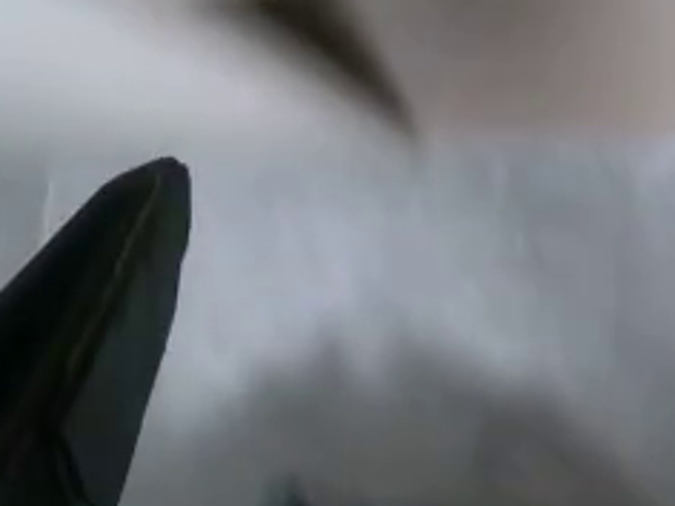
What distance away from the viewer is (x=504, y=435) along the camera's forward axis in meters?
0.744

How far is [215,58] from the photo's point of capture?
1.647 ft

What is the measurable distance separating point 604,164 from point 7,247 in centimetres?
55.4

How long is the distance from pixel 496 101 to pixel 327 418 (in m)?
0.325

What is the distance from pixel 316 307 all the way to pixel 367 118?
0.253m

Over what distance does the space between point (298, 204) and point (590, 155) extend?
0.263 meters

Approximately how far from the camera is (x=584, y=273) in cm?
72.9

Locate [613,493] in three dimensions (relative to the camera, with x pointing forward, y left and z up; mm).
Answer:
(700, -211, -184)

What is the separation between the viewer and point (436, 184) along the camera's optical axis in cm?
79.5

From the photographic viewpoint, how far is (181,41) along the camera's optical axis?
0.478 metres

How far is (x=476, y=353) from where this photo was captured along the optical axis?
30.04 inches

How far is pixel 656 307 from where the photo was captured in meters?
0.700

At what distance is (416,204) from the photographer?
800mm

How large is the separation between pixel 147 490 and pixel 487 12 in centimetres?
52.9

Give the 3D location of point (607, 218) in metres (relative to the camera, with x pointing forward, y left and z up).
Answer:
(0.725, -0.216, 0.027)

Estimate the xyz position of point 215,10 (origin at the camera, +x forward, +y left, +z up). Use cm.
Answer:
(44.6, 5.5, 11.4)

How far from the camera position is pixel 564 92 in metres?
0.614

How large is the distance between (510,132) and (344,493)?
13.68 inches
